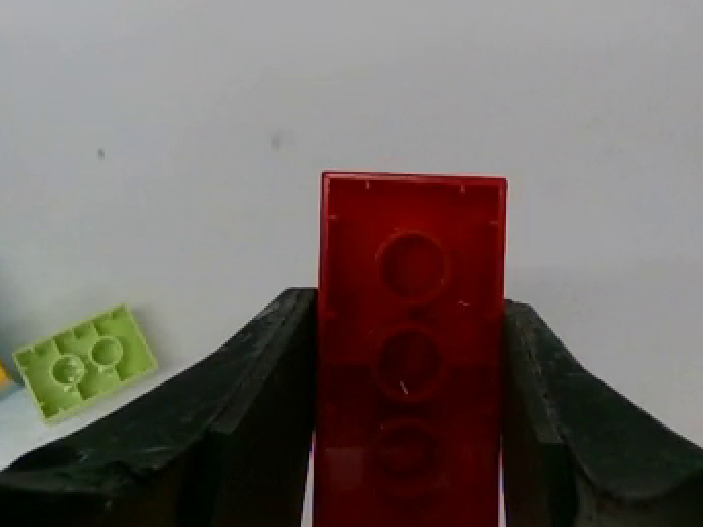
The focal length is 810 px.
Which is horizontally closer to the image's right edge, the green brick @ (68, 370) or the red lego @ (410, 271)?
the red lego
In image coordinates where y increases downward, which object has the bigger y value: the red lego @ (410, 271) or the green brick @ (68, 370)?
the green brick
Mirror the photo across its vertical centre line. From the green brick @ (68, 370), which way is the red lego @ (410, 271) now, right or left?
left
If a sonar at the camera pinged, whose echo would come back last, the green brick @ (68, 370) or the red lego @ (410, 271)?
the green brick
